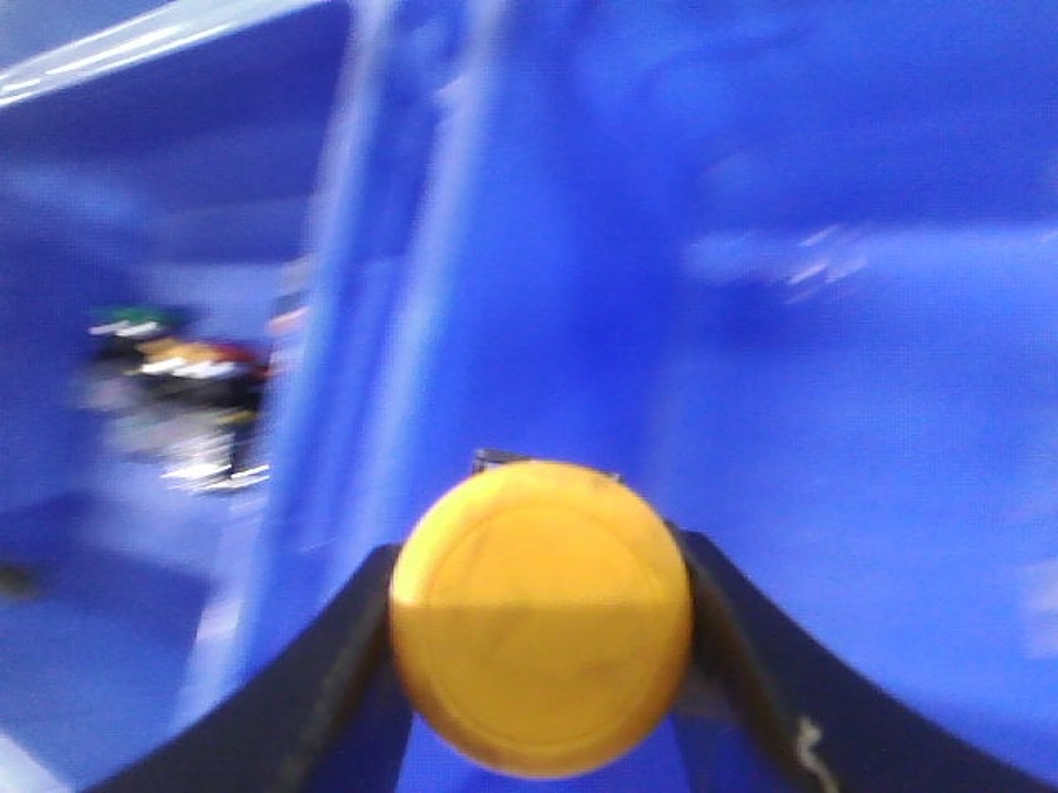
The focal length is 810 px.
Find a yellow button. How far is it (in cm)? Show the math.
Position in the image: (541, 590)
Endpoints: (390, 619), (690, 619)
Size in the image = 690 − 390 = 300 px
Physical size ≈ 3.6 cm
Depth = focal length × physical size / size in the image = 810 × 3.6 / 300 = 9.7 cm
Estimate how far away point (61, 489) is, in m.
0.616
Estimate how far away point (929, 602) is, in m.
0.304
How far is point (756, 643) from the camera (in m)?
0.083
